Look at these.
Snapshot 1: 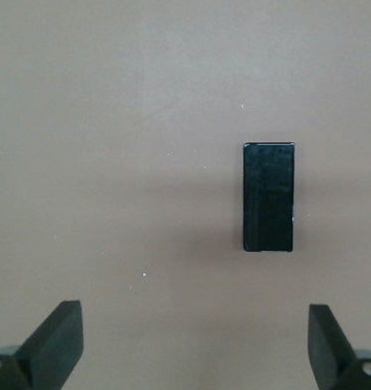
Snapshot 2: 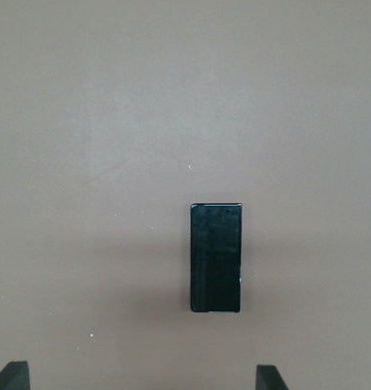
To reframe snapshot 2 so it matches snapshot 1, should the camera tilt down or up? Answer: down
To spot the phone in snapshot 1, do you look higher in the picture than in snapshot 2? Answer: yes
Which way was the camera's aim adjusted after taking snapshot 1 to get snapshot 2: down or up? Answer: up
